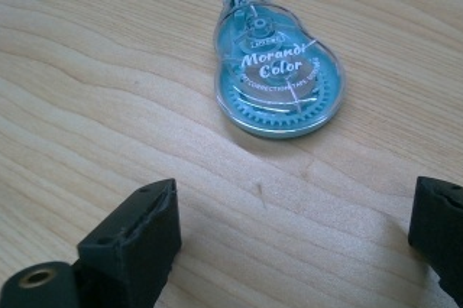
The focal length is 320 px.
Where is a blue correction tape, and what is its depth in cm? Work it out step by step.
Location: (279, 71)
Edge pixels: (217, 69), (340, 69)
Size in pixels = 340 - 217 = 123 px
True size ≈ 5.0 cm
Distance = focal length × true size / size in pixels = 320 × 5.0 / 123 = 13.0 cm
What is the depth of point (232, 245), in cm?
10.3
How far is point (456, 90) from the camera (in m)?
0.137
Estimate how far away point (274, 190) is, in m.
0.113
